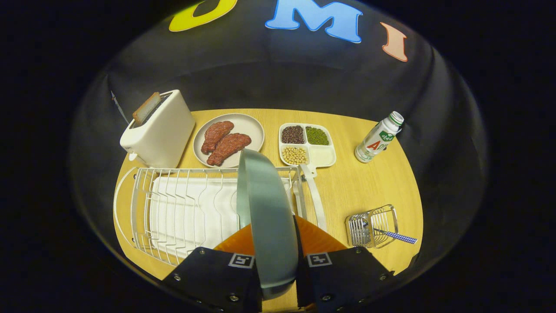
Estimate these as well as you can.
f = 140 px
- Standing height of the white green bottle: 7.7 in
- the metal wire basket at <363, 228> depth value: 8.8 in
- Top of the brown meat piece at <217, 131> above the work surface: 0.9 in
